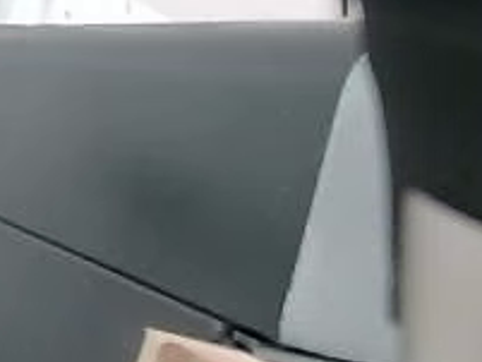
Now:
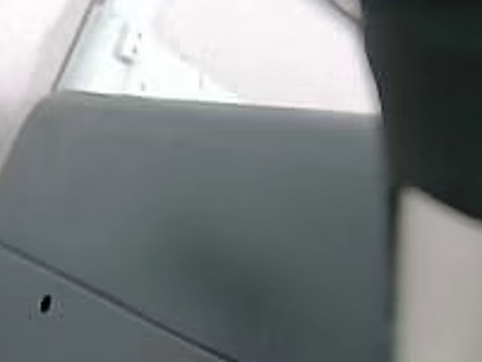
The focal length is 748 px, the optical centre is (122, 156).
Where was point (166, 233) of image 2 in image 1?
[70, 162]
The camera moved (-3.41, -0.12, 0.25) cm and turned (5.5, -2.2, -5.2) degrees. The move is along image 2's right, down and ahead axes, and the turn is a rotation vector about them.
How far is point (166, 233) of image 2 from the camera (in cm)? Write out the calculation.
In image 1: (70, 162)
Lens distortion: small
Without the rotation = (70, 162) rotated by (-5.5, 2.2, 5.2) degrees = (95, 230)
Shift in x = 95 - 166 = -71 px
Pixels from centre = 95 - 122 = -27 px
Depth = (focal length * move right - pixels from centre * move ahead) / shift = (748 * (-3.41) - (-27) * 0.25) / (-71) = (-2550.68 - (-6.75)) / (-71) = -2543.93 / (-71) = 35.8 cm
